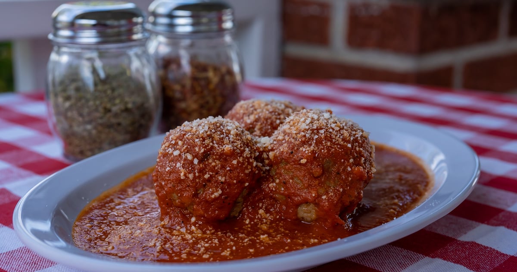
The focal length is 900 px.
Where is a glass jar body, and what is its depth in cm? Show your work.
Position in the image: (101, 96)
Opposite edges: (49, 124), (155, 67)
Apparent span = √((155 - 49)² + (124 - 67)²) = 120 px
Physical span ≈ 7.9 cm
Distance = focal length · physical span / apparent span = 900 · 7.9 / 120 = 59.2 cm
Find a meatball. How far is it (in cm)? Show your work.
Position in the image: (318, 166)
Opposite edges: (295, 218), (339, 118)
Apparent span = √((339 - 295)² + (218 - 118)²) = 109 px
Physical span ≈ 5.7 cm
Distance = focal length · physical span / apparent span = 900 · 5.7 / 109 = 47.1 cm
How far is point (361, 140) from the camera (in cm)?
47.5
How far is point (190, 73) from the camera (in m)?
0.637
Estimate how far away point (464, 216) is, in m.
0.506
